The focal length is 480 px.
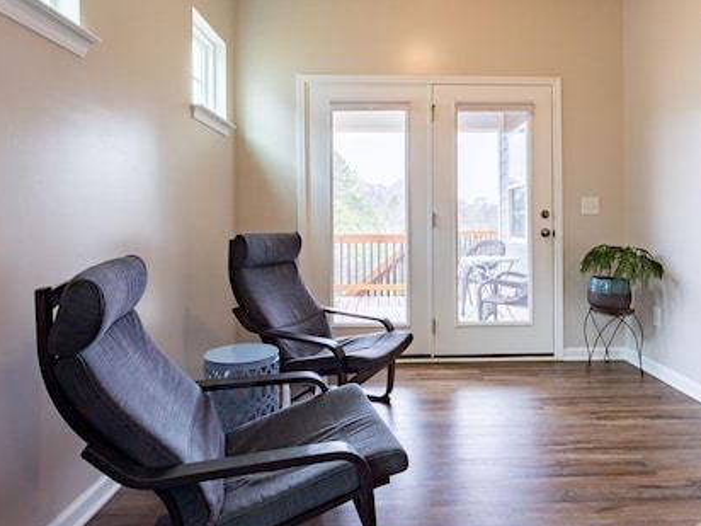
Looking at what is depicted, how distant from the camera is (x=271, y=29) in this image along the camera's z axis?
3.47 meters

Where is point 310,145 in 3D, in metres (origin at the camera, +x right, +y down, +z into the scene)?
(-0.28, -0.88, 3.53)

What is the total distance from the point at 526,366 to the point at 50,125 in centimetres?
315

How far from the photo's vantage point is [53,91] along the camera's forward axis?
5.27 feet

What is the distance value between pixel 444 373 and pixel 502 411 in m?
0.73

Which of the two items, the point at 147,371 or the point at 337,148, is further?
the point at 337,148

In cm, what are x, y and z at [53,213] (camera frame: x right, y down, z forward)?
(-94, -17, 163)

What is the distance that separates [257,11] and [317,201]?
4.83 feet

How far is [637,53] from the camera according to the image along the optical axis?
10.3 feet

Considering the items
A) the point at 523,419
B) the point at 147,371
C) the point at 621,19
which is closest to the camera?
the point at 147,371

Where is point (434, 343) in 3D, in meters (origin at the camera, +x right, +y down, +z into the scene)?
(0.66, 0.60, 3.64)

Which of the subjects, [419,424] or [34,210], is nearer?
[34,210]

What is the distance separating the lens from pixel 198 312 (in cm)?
287

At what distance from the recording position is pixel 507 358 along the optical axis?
11.8 feet

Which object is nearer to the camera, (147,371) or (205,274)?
(147,371)

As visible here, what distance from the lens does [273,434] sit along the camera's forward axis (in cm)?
167

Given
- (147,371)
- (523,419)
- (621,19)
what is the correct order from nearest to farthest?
1. (147,371)
2. (523,419)
3. (621,19)

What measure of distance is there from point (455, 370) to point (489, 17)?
104 inches

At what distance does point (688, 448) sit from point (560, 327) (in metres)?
1.47

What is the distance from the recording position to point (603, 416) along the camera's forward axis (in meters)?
2.52

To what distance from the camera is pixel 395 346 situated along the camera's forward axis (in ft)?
8.56

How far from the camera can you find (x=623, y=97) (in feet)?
11.0

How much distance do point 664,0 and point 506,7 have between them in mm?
1062
